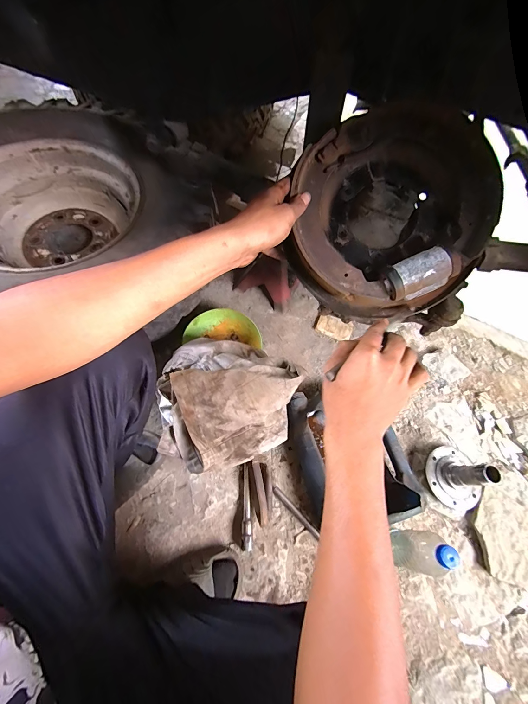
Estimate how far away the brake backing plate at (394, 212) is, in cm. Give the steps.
Edge pixels: (291, 196), (503, 196)
Actual size ≈ 27.7 cm
Size in pixels = 503 - 291 = 212 px
Focal length ≈ 300 px
Distance = focal length × actual size / size in pixels = 300 × 27.7 / 212 = 39.2 cm
